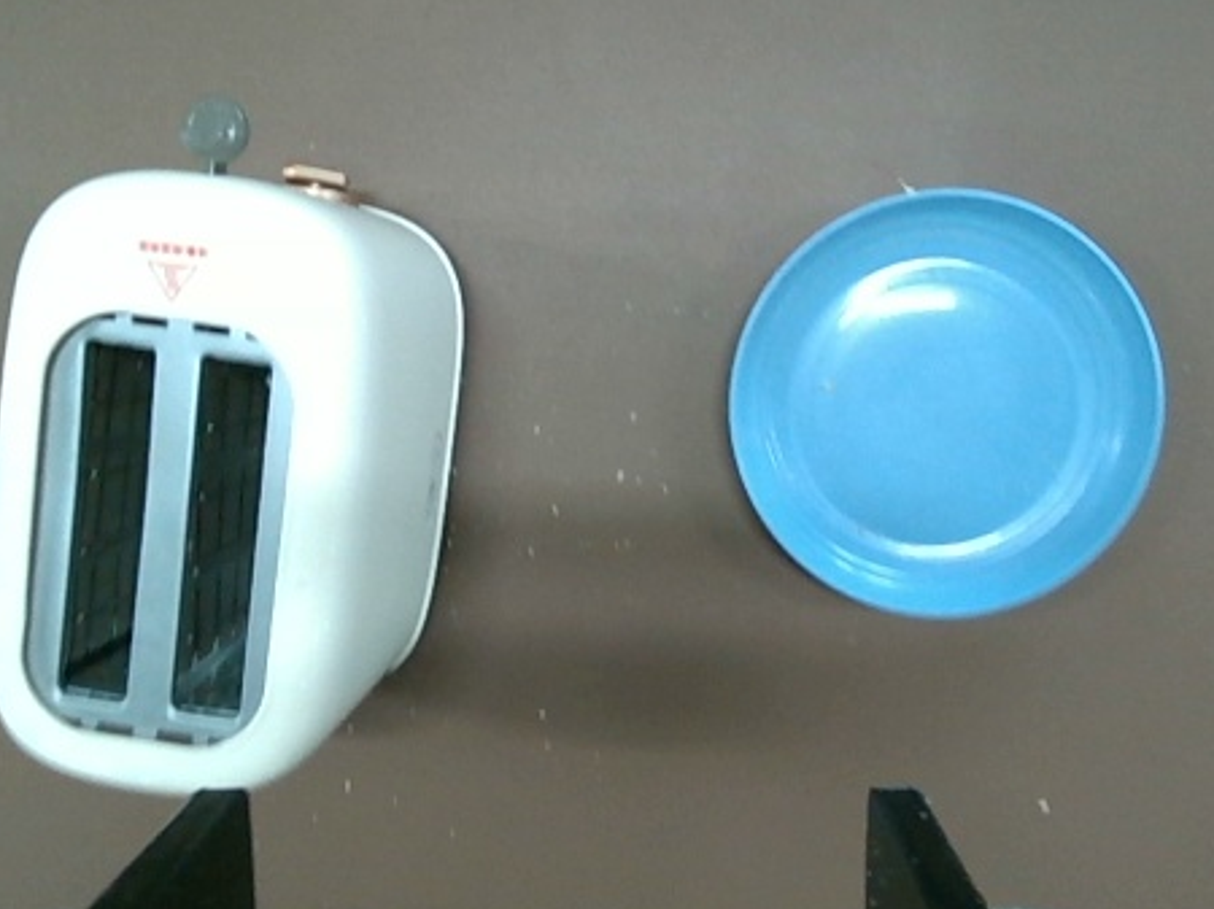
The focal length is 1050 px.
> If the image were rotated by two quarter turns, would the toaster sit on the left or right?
right
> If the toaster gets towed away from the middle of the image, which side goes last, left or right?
right
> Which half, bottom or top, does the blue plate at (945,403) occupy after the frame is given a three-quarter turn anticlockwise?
bottom
